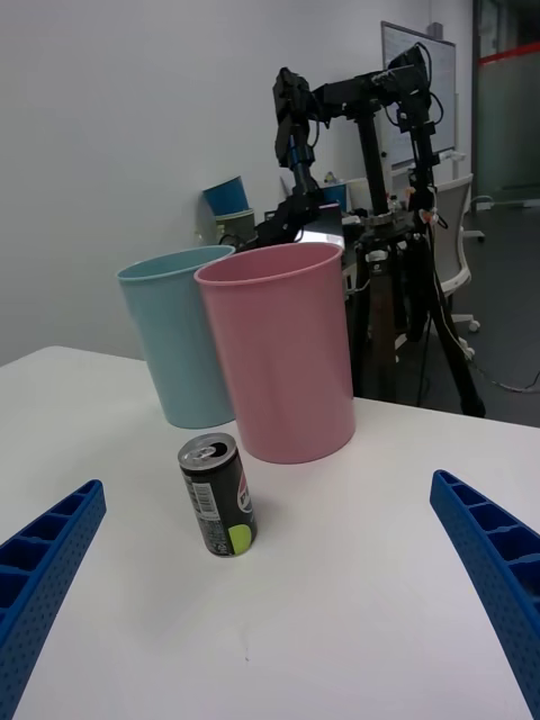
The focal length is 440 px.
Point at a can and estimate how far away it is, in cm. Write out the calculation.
Position in the image: (219, 495)
Endpoints: (202, 436), (237, 556)
Span in pixels = sqrt((237 - 202)**2 + (556 - 436)**2) = 125 px
Real span ~ 11.4 cm
Distance from the camera = focal length * real span / span in pixels = 440 * 11.4 / 125 = 40.1 cm
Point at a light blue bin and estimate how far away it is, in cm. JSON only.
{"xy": [170, 332], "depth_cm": 55.6}
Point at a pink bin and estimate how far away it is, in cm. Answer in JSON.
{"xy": [282, 348], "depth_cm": 44.7}
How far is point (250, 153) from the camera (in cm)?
238.3
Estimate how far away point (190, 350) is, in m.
0.567
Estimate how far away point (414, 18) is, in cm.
396.5
